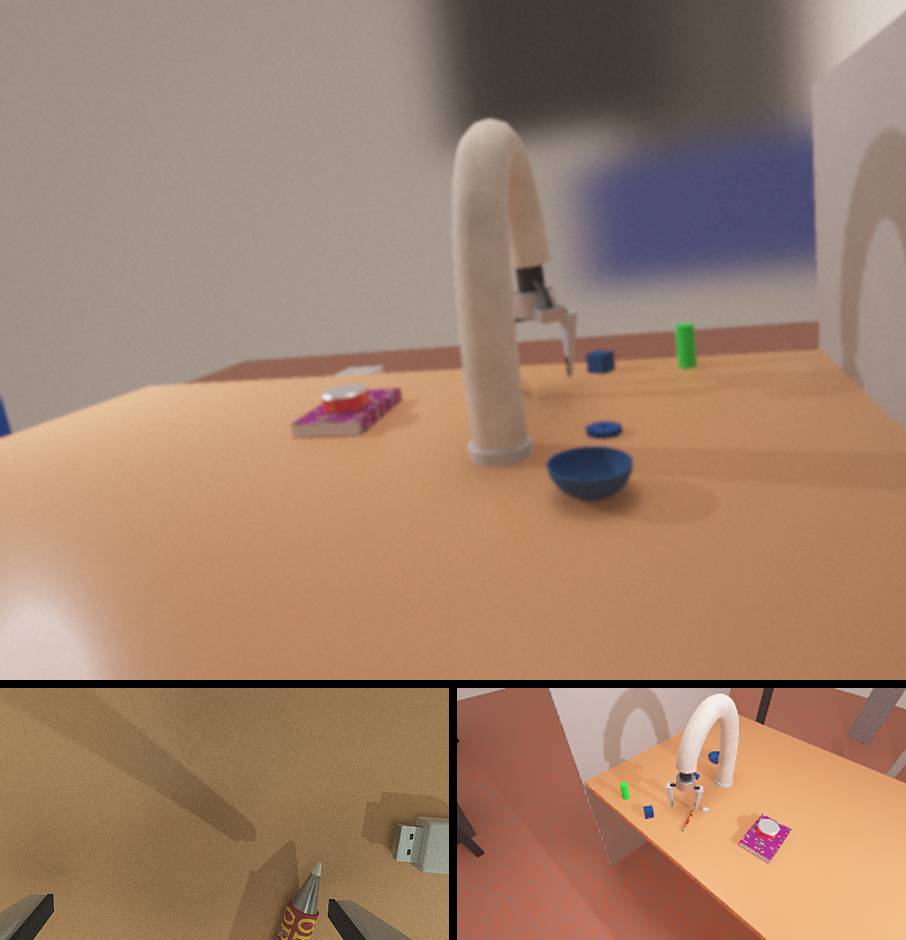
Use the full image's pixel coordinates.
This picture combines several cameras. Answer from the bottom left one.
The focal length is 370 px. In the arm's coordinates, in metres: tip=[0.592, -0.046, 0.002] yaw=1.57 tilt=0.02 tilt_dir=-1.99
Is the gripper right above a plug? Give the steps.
Plug: pixel (442, 845)
Where the gripper would land: (192, 880)
Offset right in the picture ~ 0.093 m
Offset up in the picture ~ 0.021 m
Picture right, in the arm's axes = (cos(yaw), sin(yaw)) = (cos(1.57), sin(1.57)) = (0.001, 1.000)
Picture up, in the arm's axes = (-sin(yaw), cos(yaw)) = (-1.000, 0.001)
Move = offset right * picture right + offset up * picture up = 0.093 * (0.001, 1.000) + 0.021 * (-1.000, 0.001) = (-0.021, 0.093) m
Target = tip + move = (0.592, -0.046) + (-0.021, 0.093) = (0.571, 0.047) m
Distance to move = sqrt((-0.021)**2 + 0.093**2) = 0.095 m
Lined up (within 0.02 m)? 0.095 >= 0.02, so no
